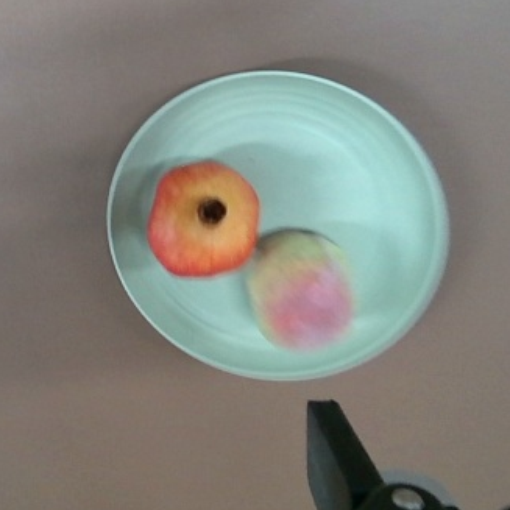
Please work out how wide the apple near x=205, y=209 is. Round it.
7cm

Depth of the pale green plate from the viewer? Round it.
40cm

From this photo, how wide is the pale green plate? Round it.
23cm

